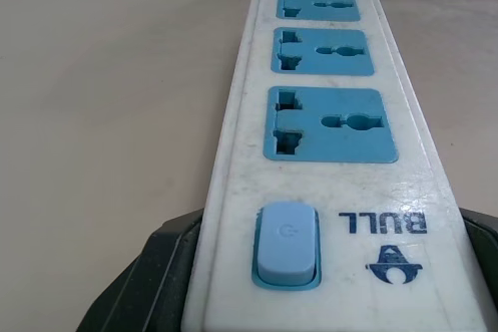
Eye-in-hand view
- From this photo, how wide is the pale blue switch? Measure in millimeters. Answer in JSON.
- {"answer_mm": 11}
